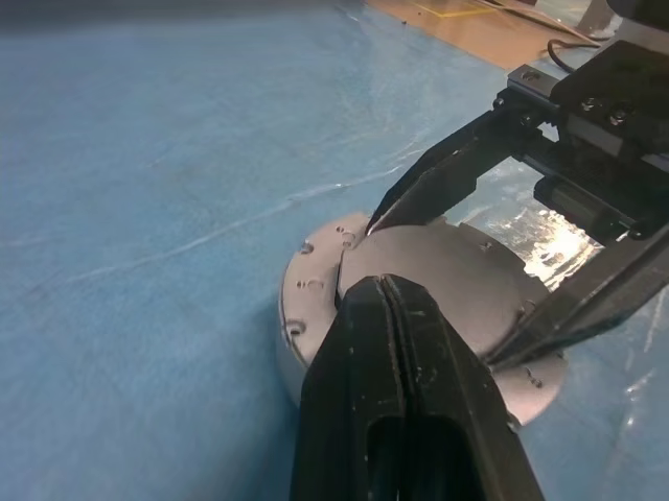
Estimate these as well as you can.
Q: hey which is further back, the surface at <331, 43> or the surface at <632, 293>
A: the surface at <331, 43>
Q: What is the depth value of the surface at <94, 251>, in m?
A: 0.173 meters
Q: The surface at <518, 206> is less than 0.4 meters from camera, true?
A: yep
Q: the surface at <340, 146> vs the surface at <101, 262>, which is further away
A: the surface at <340, 146>
